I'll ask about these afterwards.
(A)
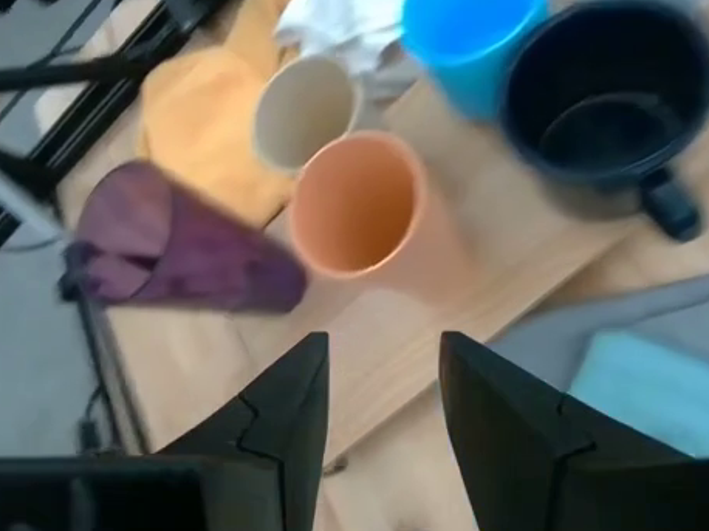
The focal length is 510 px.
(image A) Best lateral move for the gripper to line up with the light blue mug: right.
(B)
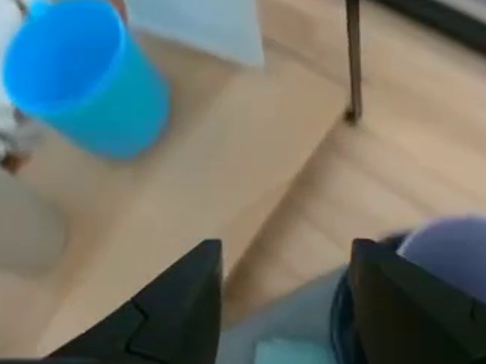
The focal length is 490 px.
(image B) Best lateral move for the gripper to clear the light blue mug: right.
